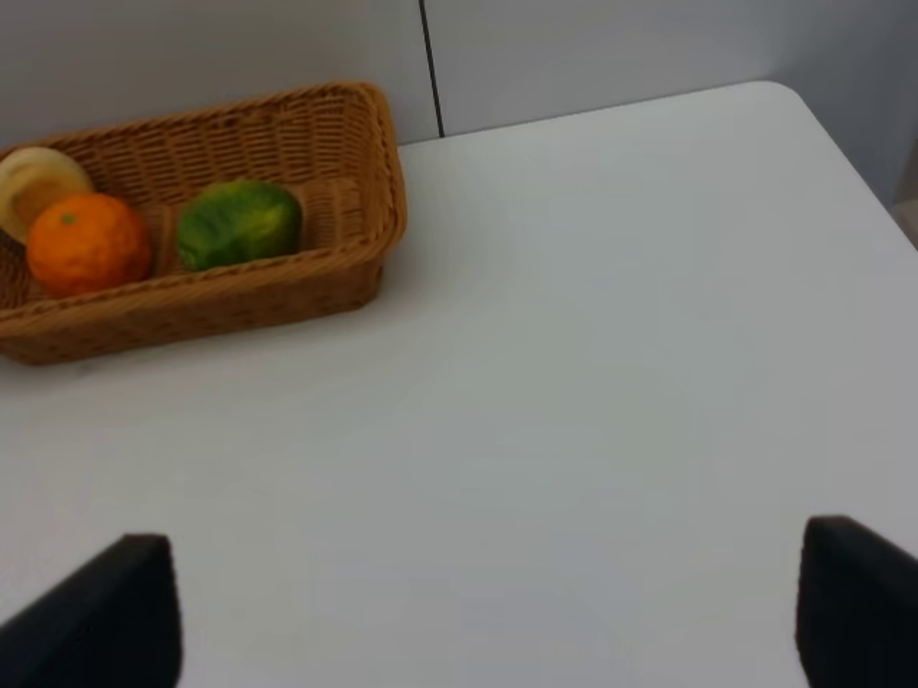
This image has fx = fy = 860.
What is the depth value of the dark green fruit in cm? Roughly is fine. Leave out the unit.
53

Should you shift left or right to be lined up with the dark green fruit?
left

